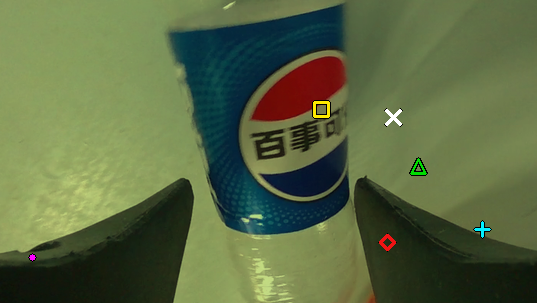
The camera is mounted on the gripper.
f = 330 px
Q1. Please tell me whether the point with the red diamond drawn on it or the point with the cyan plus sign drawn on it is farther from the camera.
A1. The point with the cyan plus sign drawn on it.

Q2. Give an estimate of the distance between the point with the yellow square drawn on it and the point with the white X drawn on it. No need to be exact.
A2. 8cm.

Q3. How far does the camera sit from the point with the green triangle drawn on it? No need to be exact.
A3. 18cm.

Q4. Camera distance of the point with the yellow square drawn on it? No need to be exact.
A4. 10cm.

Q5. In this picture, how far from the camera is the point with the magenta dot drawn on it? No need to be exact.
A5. 7cm.

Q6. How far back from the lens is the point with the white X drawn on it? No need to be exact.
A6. 16cm.

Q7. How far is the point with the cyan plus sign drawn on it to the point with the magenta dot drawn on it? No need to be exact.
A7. 24cm.

